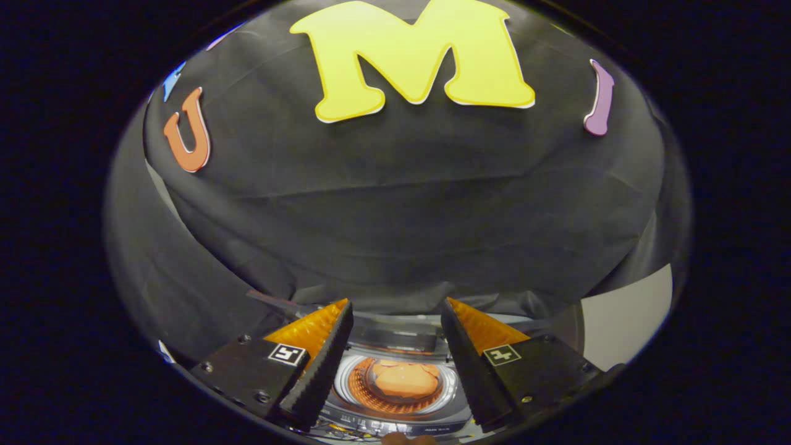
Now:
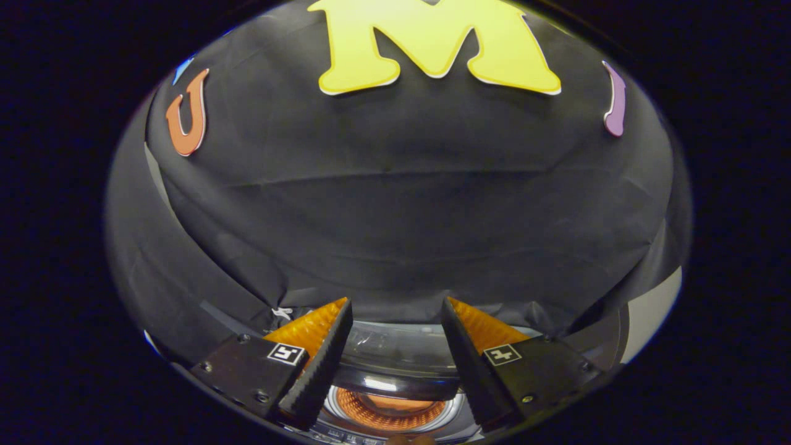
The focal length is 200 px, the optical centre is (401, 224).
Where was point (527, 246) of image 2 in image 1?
[514, 241]
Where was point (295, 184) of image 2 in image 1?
[301, 196]
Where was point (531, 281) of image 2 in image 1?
[524, 272]
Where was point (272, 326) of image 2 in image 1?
[282, 324]
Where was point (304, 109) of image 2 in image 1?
[303, 131]
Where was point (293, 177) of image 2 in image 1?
[299, 190]
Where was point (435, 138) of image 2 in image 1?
[421, 154]
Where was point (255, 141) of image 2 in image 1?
[260, 159]
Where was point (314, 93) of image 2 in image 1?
[310, 117]
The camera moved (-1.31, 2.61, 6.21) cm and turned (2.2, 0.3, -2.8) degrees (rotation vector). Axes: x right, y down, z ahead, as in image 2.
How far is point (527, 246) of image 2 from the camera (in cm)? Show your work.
Same point in image 1: (514, 241)
Lens distortion: too large to triangulate
Depth by eye ≈ 48.1 cm
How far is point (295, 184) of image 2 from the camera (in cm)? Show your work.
Same point in image 1: (301, 196)
Lens distortion: too large to triangulate
Depth by eye ≈ 38.2 cm
